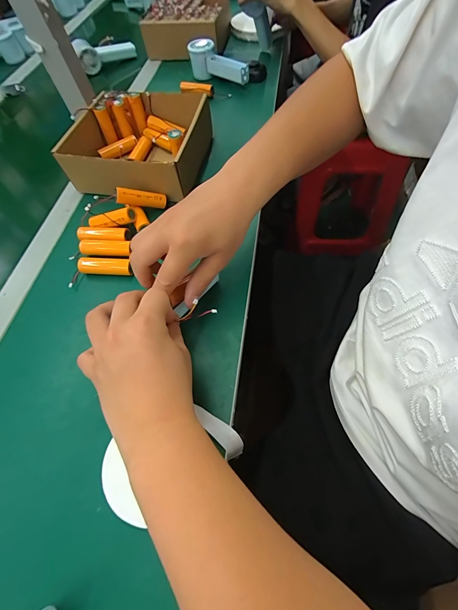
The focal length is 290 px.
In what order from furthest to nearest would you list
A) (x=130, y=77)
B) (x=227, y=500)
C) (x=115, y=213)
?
(x=130, y=77), (x=115, y=213), (x=227, y=500)

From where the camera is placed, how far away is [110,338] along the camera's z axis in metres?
0.246

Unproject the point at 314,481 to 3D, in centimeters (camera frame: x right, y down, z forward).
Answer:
(13.1, 26.8, 44.4)

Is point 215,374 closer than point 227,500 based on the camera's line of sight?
No

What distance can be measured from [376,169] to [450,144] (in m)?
0.769

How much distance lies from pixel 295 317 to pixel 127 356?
0.378m

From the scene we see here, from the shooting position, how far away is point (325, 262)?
1.749 feet

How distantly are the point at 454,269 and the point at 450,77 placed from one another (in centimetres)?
17.2

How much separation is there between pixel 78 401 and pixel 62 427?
1.16 inches

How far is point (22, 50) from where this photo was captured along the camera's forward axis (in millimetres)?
797

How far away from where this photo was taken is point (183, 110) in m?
0.539

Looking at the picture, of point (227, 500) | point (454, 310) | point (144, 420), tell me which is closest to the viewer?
point (227, 500)

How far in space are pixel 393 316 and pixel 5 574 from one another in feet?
1.467

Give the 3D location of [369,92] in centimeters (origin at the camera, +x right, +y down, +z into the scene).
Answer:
(15.5, -23.4, 30.8)

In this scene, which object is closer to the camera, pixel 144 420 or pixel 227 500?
pixel 227 500

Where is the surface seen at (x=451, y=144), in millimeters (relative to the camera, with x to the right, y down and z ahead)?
(187, -135, 233)

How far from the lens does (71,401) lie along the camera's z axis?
1.081 ft

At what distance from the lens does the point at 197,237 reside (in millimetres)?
272

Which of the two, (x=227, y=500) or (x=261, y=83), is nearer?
(x=227, y=500)

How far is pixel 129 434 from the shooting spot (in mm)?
213

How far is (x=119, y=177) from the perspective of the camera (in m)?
0.438

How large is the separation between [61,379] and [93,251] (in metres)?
0.174

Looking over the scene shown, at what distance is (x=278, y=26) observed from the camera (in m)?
0.719
